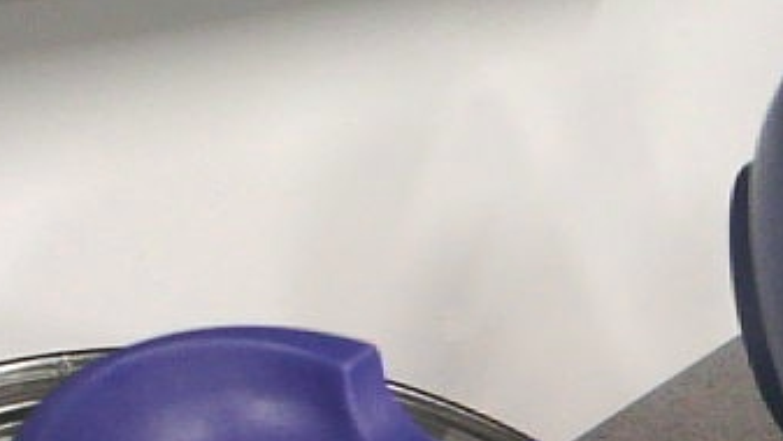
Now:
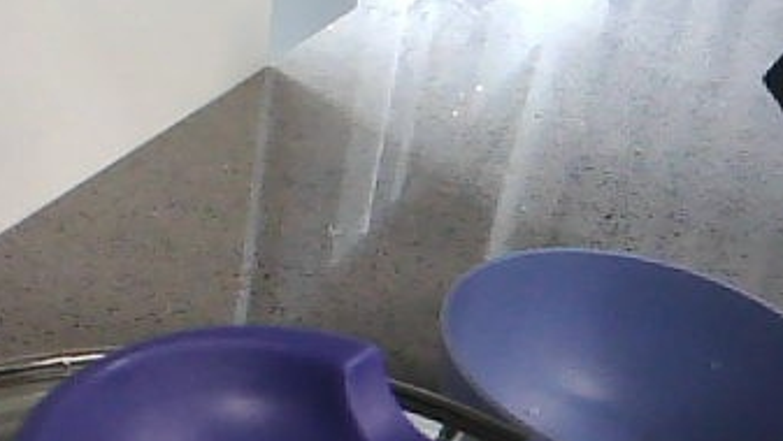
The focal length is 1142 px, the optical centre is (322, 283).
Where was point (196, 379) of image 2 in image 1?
moved
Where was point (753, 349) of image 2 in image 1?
out of view
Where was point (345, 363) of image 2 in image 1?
moved
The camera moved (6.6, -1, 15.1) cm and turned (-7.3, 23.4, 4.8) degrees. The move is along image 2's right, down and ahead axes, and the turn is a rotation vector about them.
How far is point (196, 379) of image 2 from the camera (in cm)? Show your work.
In image 1: it moved, so can't triangulate
Depth by eye ≈ 12.9 cm
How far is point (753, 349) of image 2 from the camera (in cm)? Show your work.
In image 1: out of view, so can't triangulate
Depth by eye ≈ 42.6 cm
